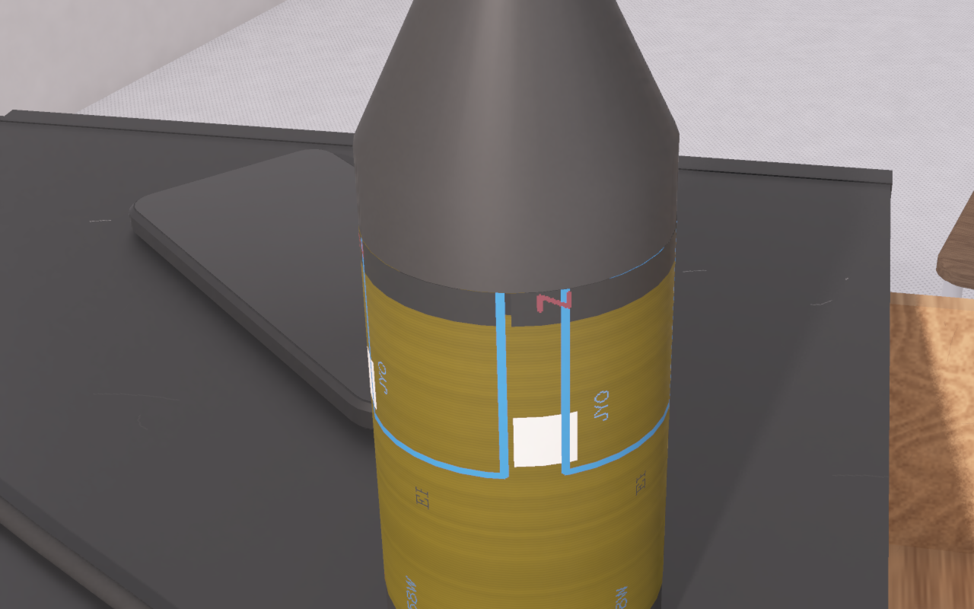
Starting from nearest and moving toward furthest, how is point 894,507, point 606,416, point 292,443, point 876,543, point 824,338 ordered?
1. point 606,416
2. point 876,543
3. point 292,443
4. point 824,338
5. point 894,507

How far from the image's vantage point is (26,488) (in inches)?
14.30

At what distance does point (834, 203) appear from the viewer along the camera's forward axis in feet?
1.588

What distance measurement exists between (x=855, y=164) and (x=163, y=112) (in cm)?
173.0

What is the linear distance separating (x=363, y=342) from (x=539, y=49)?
17.5cm

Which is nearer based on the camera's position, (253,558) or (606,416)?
(606,416)

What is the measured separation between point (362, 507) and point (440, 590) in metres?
0.073

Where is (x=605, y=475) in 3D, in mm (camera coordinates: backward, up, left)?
(-270, -30, -21)

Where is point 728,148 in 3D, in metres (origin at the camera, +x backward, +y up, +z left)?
(-3.639, 0.371, -0.573)

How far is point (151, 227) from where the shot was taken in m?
0.465

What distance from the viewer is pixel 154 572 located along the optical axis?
1.099ft

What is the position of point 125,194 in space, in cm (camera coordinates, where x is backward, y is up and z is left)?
(-50.3, 3.6, 11.8)

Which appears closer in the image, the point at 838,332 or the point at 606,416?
the point at 606,416

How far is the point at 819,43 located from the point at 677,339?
13.062ft

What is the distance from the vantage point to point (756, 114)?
381.1cm

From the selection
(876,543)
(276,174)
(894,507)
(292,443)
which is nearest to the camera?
(876,543)

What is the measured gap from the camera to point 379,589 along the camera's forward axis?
0.328m

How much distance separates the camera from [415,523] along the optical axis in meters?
0.280

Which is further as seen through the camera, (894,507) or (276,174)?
(894,507)

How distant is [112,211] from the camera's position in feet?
1.617

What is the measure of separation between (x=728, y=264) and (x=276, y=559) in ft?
0.578

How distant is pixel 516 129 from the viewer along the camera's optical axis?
23.9 centimetres

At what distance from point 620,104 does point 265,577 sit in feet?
0.473
